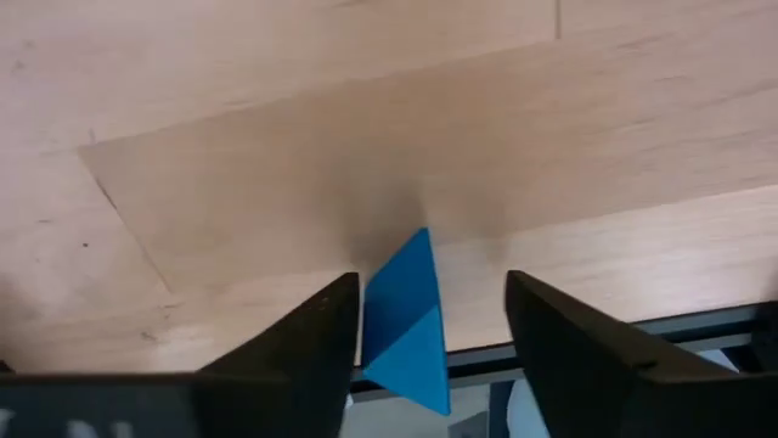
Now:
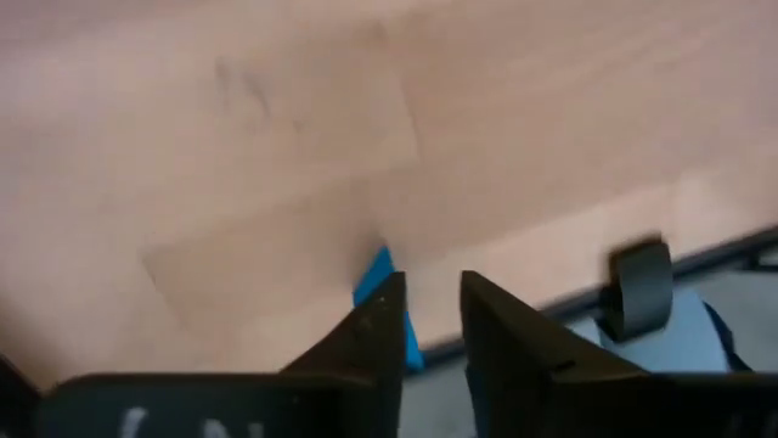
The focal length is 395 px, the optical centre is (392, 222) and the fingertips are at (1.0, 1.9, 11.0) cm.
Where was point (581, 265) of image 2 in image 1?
[739, 272]
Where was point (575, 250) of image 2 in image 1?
[731, 249]
